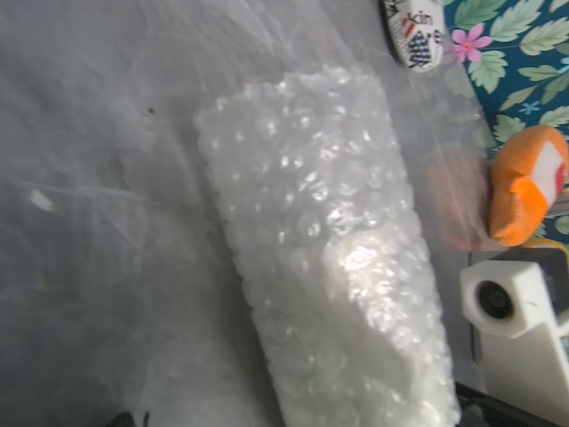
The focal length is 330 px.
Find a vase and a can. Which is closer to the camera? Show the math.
Vase: pixel (363, 276), depth ≈ 10.3 cm
Can: pixel (408, 5), depth ≈ 25.5 cm
Compare the depths: 10.3 < 25.5
Closer: vase
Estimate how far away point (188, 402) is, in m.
0.113
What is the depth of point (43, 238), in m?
0.089
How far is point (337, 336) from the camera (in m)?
0.107
